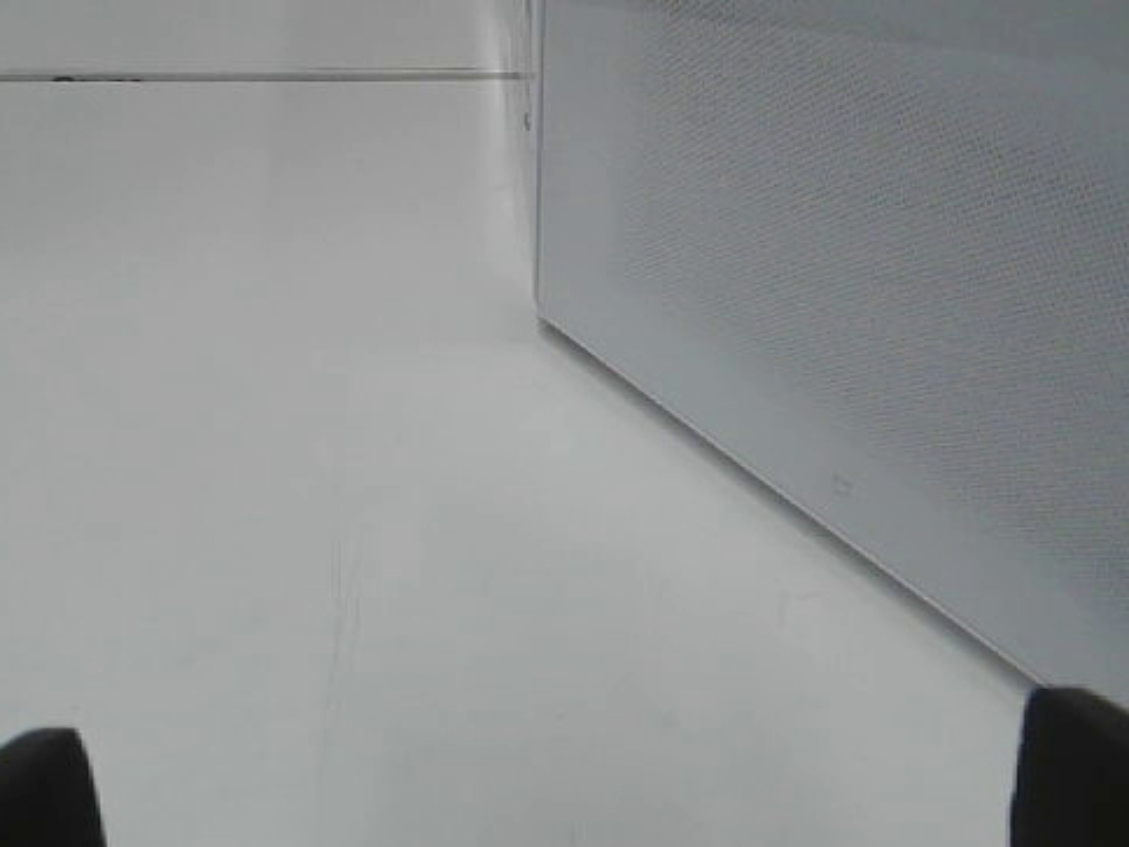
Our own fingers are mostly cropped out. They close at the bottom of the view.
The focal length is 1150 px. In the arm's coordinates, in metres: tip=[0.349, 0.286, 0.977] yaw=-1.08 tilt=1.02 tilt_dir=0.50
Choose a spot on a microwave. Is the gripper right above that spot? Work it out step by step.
Microwave: pixel (943, 306)
Spot straight below the gripper: below the image
Gap right in the image ≈ 0.116 m
Gap up in the image ≈ 0.213 m
Image right, in the arm's axes = (cos(yaw), sin(yaw)) = (cos(-1.08), sin(-1.08)) = (0.471, -0.882)
Image up, in the arm's axes = (-sin(yaw), cos(yaw)) = (0.882, 0.471)
Move = gap right × image right + gap up × image up = 0.116 × (0.471, -0.882) + 0.213 × (0.882, 0.471) = (0.243, -0.002) m
New position = tip + move = (0.349, 0.286) + (0.243, -0.002) = (0.592, 0.284) m
Length of the move = √(0.243² + (-0.002)²) = 0.243 m
Lined up (within 0.02 m)? 0.243 ≥ 0.02, so no
